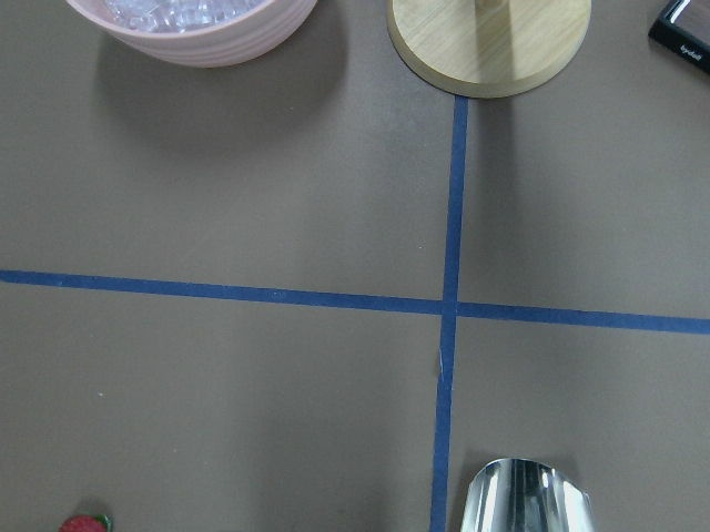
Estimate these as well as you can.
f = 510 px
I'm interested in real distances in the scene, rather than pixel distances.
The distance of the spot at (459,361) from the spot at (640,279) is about 134 mm.
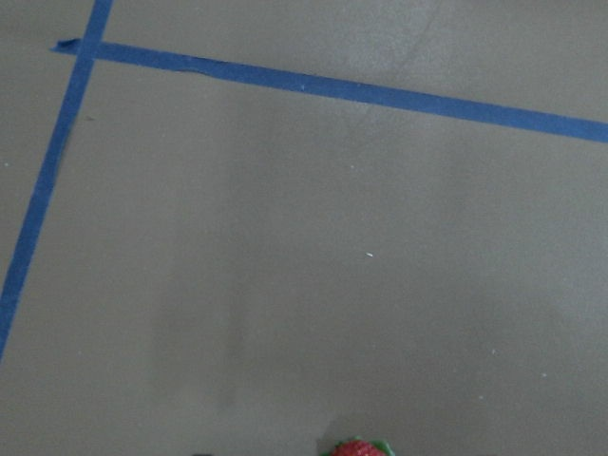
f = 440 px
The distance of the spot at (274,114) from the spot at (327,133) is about 28 mm.
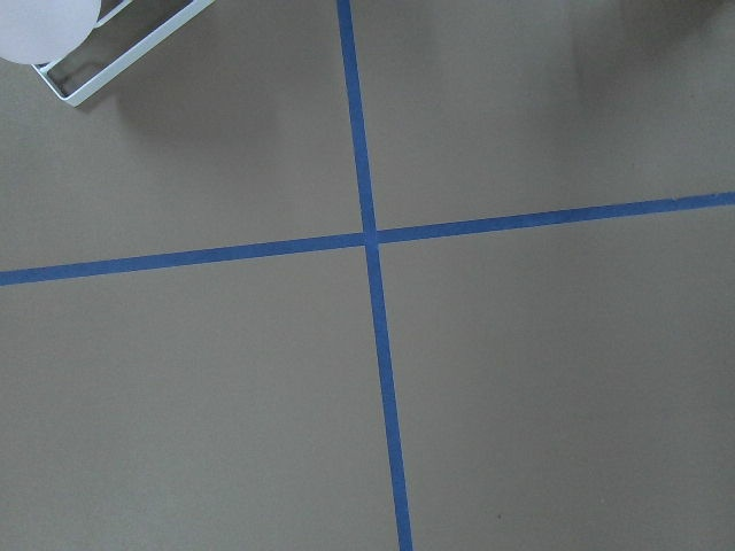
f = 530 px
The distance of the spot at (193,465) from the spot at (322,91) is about 292 mm.
